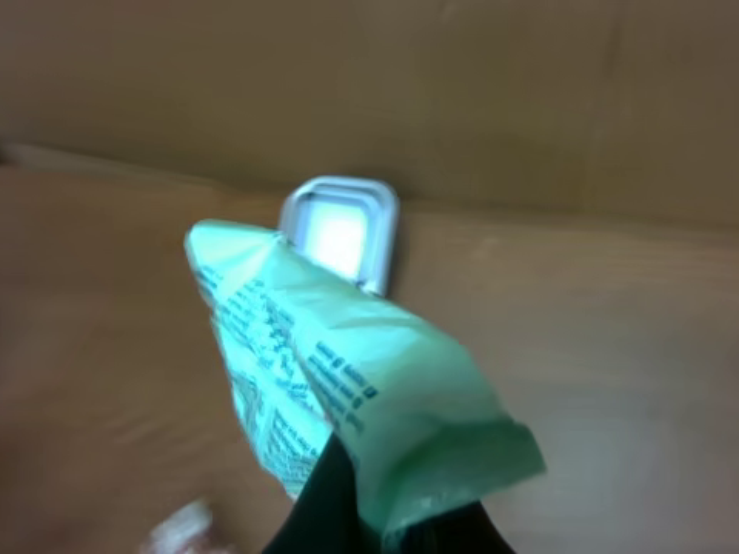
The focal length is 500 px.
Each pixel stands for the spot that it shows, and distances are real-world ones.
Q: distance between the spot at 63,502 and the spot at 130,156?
34 cm
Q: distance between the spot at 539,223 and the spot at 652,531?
26 cm
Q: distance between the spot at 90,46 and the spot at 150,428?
32 cm
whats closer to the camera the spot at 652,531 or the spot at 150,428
the spot at 652,531
